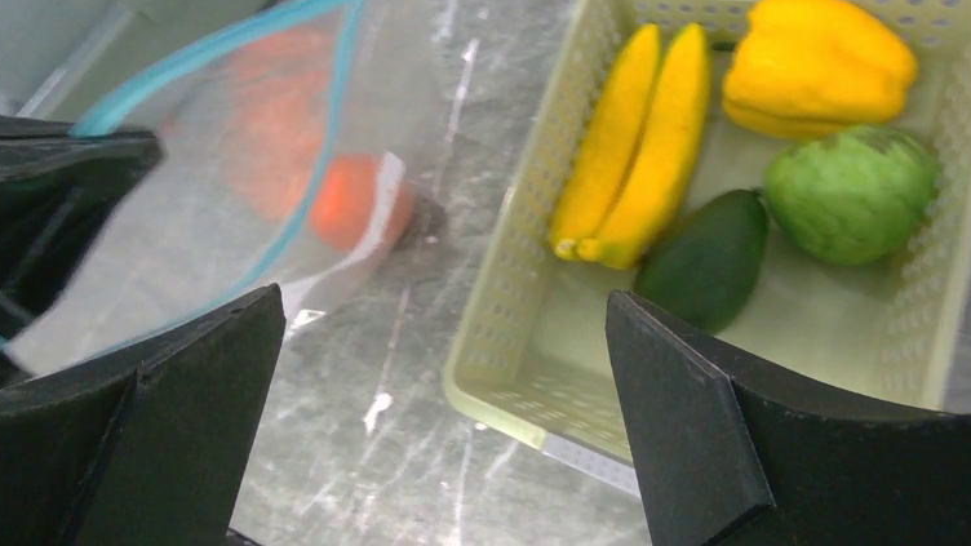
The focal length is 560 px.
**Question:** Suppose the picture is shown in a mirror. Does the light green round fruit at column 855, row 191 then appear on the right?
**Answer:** No.

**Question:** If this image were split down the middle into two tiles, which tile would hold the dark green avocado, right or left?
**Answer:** Right.

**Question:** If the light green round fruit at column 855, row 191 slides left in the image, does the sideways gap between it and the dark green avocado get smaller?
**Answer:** Yes.

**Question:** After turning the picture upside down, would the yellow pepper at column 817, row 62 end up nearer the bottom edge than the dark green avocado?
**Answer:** Yes.

